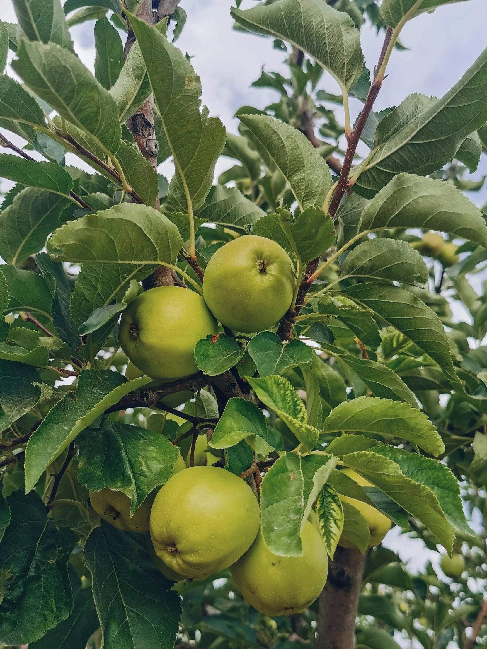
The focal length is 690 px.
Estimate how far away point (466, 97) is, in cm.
45.9
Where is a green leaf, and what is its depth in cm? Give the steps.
Location: (180, 118)
Edges: (141, 21), (202, 203)
Size in pixels = √((202 - 141)² + (203 - 21)²) = 192 px
Actual size ≈ 12.7 cm
Depth = focal length · actual size / size in pixels = 690 · 12.7 / 192 = 45.6 cm
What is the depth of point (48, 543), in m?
0.51
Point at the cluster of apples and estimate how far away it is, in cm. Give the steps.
Location: (215, 494)
Edges: (212, 256), (256, 609)
Size in pixels = √((256 - 212)² + (609 - 256)²) = 356 px
Actual size ≈ 23.2 cm
Depth = focal length · actual size / size in pixels = 690 · 23.2 / 356 = 45.0 cm
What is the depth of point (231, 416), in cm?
42.1
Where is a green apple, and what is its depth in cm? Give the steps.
Location: (204, 521)
Edges: (165, 563), (240, 479)
Size in pixels = √((240 - 165)² + (563 - 479)²) = 113 px
Actual size ≈ 7.0 cm
Depth = focal length · actual size / size in pixels = 690 · 7.0 / 113 = 42.7 cm
